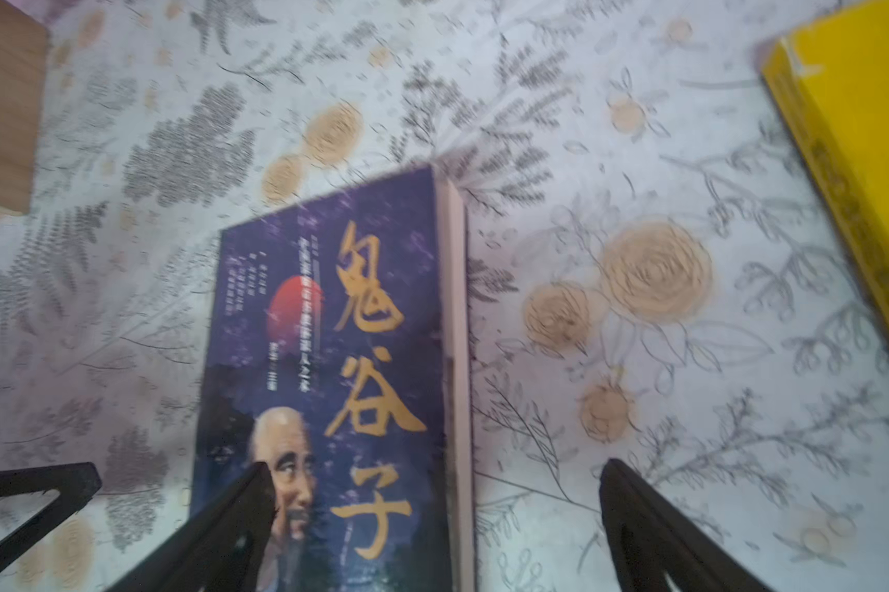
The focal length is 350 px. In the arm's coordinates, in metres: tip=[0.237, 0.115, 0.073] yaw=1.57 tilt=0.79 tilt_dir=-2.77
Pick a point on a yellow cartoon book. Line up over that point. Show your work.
Yellow cartoon book: pixel (849, 59)
Spot straight below the gripper: (471, 455)
Error right in the picture ≈ 0.138 m
Error up in the picture ≈ 0.125 m
Picture right, in the arm's axes = (cos(yaw), sin(yaw)) = (cos(1.57), sin(1.57)) = (0.001, 1.000)
Picture up, in the arm's axes = (-sin(yaw), cos(yaw)) = (-1.000, 0.001)
Move = error right × picture right + error up × picture up = 0.138 × (0.001, 1.000) + 0.125 × (-1.000, 0.001) = (-0.125, 0.138) m
Goal = tip + move = (0.237, 0.115) + (-0.125, 0.138) = (0.112, 0.253) m
Distance to move = √((-0.125)² + 0.138²) = 0.186 m
Lined up already (within 0.02 m)? 0.186 ≥ 0.02, so no
